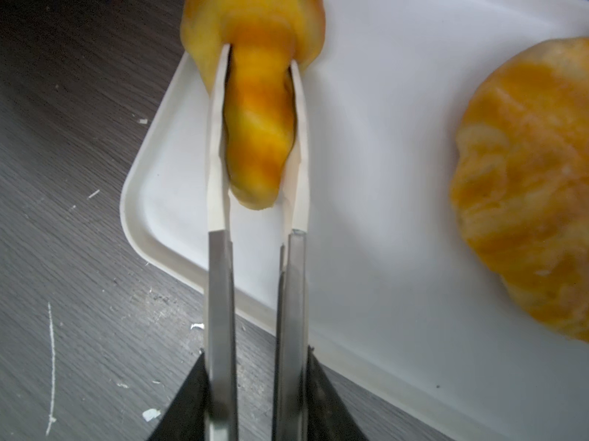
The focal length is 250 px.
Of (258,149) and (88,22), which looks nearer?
(258,149)

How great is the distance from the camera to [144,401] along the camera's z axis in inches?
5.60

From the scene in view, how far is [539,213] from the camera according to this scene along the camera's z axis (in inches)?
4.71

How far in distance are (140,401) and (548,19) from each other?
0.318 meters

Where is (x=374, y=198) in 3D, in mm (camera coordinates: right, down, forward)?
(45, -12, 154)

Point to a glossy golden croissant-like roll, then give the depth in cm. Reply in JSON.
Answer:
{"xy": [256, 145], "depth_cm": 10.1}

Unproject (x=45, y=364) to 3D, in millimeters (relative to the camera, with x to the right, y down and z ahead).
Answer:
(-167, 91, 141)

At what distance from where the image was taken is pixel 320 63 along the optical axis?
0.159m

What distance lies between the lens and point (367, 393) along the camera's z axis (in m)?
0.148

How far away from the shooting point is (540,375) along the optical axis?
151 millimetres

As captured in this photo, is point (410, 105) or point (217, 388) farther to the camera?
point (410, 105)

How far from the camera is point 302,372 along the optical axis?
76mm

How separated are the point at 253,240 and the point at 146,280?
2.93 inches

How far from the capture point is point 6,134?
0.495 ft

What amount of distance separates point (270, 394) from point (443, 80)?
0.202 metres

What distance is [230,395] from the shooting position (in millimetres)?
67

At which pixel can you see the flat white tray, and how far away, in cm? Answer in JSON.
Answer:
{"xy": [378, 191], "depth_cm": 15.4}

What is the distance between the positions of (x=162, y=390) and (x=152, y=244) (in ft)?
0.282

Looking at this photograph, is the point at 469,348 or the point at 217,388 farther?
the point at 469,348
